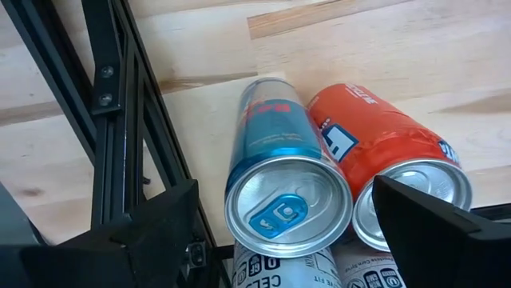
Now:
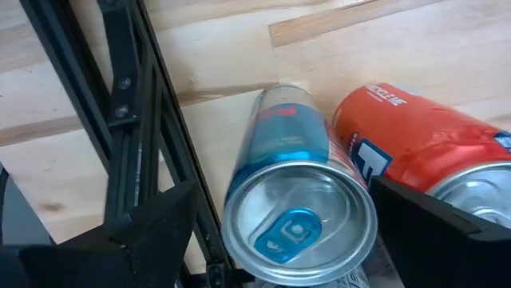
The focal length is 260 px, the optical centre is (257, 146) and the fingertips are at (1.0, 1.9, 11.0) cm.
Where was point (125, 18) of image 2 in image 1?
[107, 8]
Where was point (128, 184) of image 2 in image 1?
[114, 173]
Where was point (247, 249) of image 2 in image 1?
[243, 226]
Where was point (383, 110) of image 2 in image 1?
[358, 104]
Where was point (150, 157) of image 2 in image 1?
[135, 144]
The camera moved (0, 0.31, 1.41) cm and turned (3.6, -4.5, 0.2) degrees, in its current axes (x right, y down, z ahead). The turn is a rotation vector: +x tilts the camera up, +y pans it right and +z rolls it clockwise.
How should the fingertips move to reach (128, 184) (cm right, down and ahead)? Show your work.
Match in image 1: (114, 173)
Lens distortion: small
Corrected for the turn = (114, 173) rotated by (-3.6, 4.5, -0.2) degrees = (139, 189)
Disparity in x = 139 - 128 = 11 px
Pixels from centre = 139 - 257 = -118 px
Depth = (focal length · move right - pixels from centre · move ahead) / disparity = (260 · 0 - (-118) · 1.41) / 11 = (0 - (-166.38)) / 11 = 166.38 / 11 = 15.1 cm
Right of the camera = (x - centre x) · depth / focal length = (128 - 257) · 15.1 / 260 = -7.5 cm
Down from the camera = (y - centre y) · depth / focal length = (184 - 146) · 15.1 / 260 = 2.2 cm
Offset = (right, down, depth) - fingertips = (-7.5, 2.2, 15.1) - (1.0, 1.9, 11.0) = (-8.5, 0.3, 4.1) cm
If I closed now, would that point be between the fingertips? no
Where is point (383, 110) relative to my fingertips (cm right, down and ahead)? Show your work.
Match in image 1: (358, 104)
Lens distortion: small
Corrected for the turn = (358, 104) rotated by (-3.6, 4.5, -0.2) degrees = (381, 119)
Disparity in y = 119 - 110 = 9 px, too small to triangulate
Estimated depth ≈ 15.4 cm
Right of the camera ≈ 7.6 cm
Down from the camera ≈ -2.2 cm
Offset = (right, down, depth) - fingertips = (7.6, -2.2, 15.4) - (1.0, 1.9, 11.0) = (6.6, -4.1, 4.4) cm
If I closed now, would that point be between the fingertips? no
